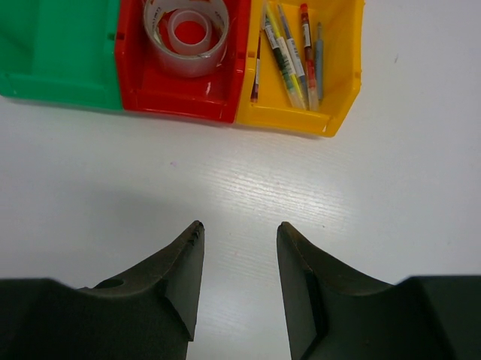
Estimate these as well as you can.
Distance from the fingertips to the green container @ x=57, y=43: thirty-three centimetres.
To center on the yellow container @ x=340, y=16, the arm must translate right.
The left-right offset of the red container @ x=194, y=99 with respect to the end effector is five centimetres to the left.
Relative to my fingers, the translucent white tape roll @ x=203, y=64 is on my left.
